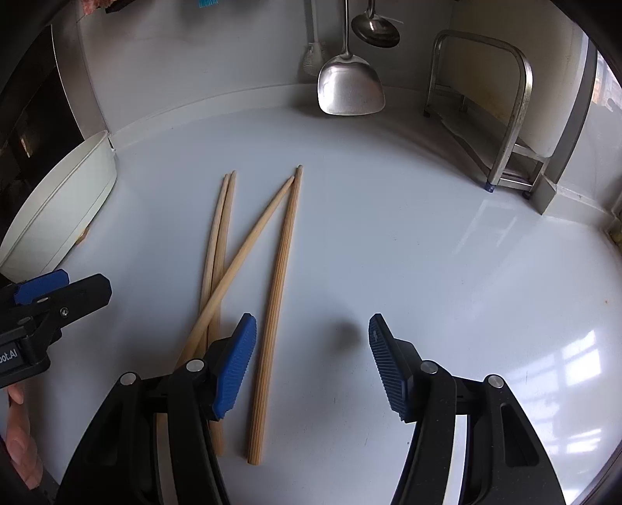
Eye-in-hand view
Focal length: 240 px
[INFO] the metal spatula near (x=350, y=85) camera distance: 10 in.
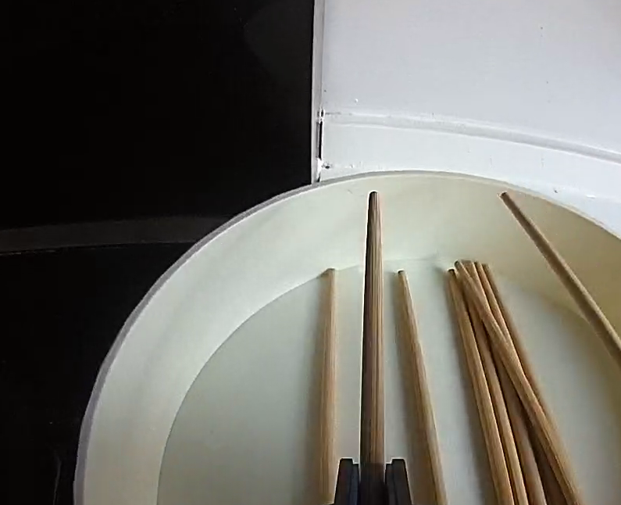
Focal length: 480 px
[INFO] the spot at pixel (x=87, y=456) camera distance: 6 in.
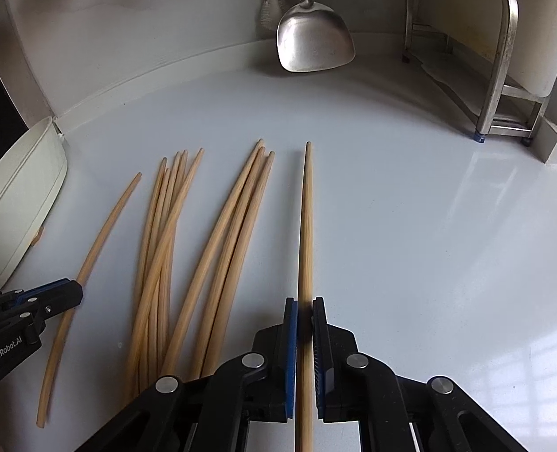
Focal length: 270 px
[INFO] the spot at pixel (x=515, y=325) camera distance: 4 in.
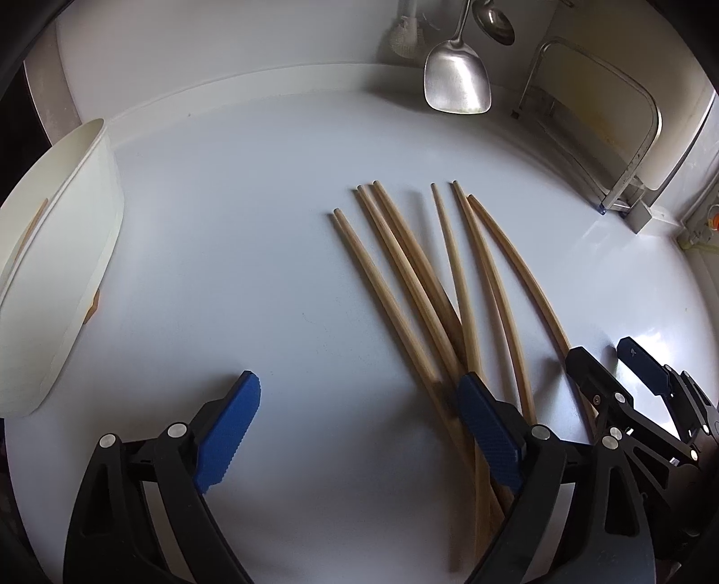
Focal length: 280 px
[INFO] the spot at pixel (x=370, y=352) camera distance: 5 in.
